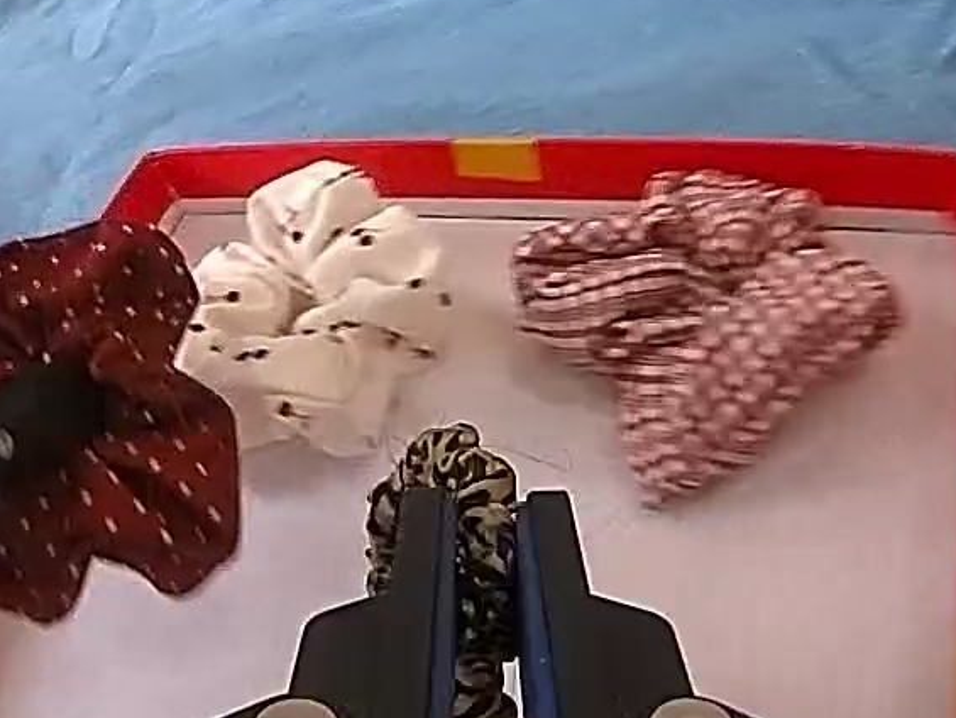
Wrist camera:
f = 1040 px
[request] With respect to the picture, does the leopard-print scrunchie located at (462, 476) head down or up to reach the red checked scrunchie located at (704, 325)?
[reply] up
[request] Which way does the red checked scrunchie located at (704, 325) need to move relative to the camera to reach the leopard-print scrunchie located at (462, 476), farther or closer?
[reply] closer
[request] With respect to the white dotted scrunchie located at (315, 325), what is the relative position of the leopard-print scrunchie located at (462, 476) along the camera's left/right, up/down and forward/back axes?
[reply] right by 1.5 inches, down by 0.4 inches, back by 5.2 inches
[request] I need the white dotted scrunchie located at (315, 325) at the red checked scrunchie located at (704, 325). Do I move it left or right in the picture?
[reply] right
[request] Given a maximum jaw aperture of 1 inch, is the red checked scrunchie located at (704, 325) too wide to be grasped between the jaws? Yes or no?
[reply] yes
